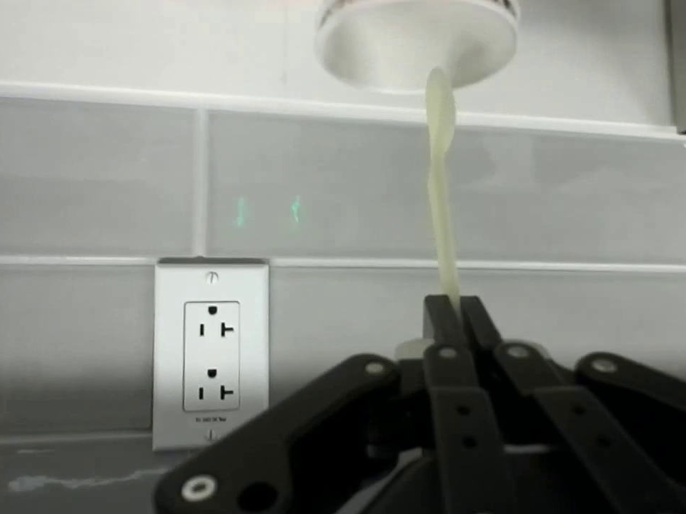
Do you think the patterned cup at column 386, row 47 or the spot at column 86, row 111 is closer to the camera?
In this photo, of the patterned cup at column 386, row 47 and the spot at column 86, row 111, the one closer to the camera is the patterned cup at column 386, row 47.
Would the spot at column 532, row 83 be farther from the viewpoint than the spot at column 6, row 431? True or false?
true
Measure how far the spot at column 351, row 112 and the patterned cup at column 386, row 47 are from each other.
The spot at column 351, row 112 and the patterned cup at column 386, row 47 are 5.5 inches apart.
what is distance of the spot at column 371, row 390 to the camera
In this image, the depth of the spot at column 371, row 390 is roughly 4.4 inches.
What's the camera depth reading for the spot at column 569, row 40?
Relative to the camera, the spot at column 569, row 40 sits at a depth of 15.2 inches.
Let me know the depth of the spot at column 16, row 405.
From the viewpoint of this photo, the spot at column 16, row 405 is 12.8 inches away.
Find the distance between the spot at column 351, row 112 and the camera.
The estimated depth of the spot at column 351, row 112 from the camera is 14.4 inches.
